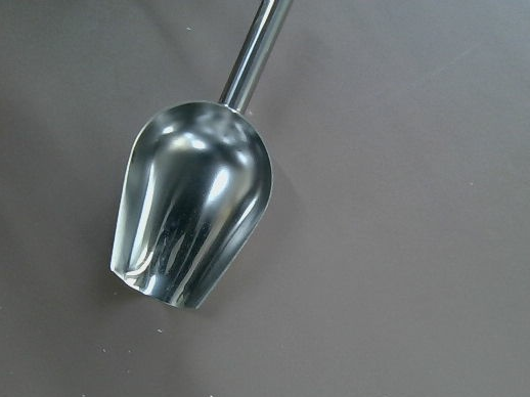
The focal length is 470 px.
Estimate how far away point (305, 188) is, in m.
0.350
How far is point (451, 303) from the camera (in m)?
0.352
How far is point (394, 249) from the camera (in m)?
0.351
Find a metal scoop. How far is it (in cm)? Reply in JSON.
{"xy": [197, 183], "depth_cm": 32.1}
